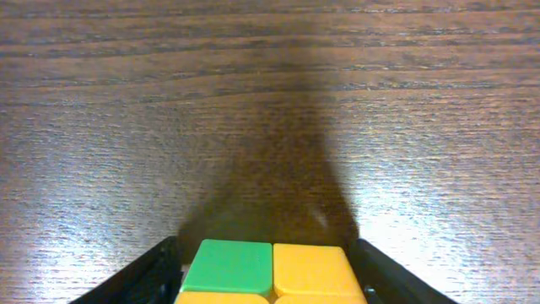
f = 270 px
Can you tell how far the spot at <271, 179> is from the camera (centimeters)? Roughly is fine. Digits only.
9
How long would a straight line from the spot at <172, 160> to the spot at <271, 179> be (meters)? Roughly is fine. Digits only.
0.03
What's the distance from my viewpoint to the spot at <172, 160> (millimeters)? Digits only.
90
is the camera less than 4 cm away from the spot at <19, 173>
No
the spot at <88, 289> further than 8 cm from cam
Yes
